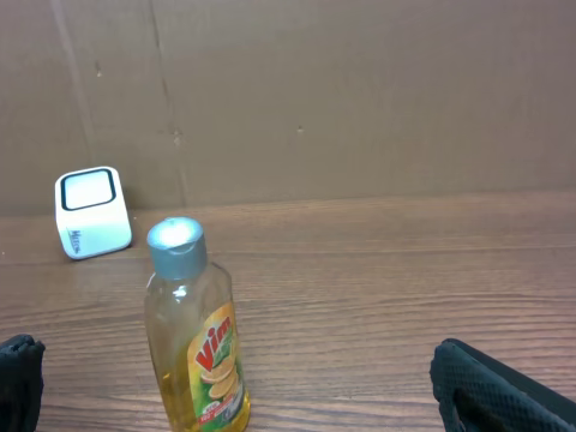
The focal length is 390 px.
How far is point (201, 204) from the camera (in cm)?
66.0
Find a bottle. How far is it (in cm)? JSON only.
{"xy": [187, 301], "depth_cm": 21.6}
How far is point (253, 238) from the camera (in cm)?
53.6
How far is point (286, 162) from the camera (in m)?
0.614
